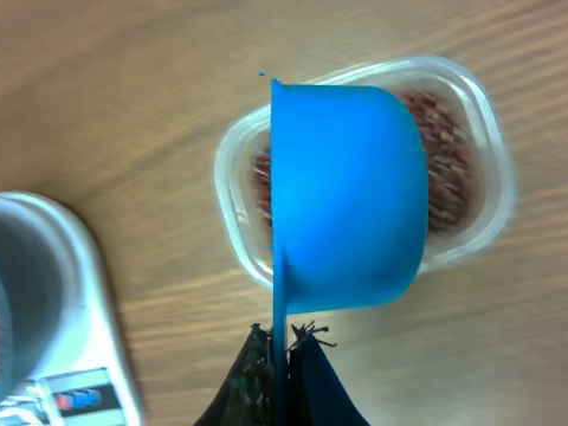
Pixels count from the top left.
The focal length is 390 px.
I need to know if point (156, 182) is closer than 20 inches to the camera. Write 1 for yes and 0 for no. 1
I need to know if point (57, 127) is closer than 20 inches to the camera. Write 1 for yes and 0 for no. 1
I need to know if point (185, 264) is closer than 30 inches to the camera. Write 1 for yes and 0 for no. 1
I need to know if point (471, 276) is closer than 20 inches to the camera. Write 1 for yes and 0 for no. 1
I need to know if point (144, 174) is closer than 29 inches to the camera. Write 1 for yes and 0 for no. 1
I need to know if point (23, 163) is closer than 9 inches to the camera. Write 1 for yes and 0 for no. 0
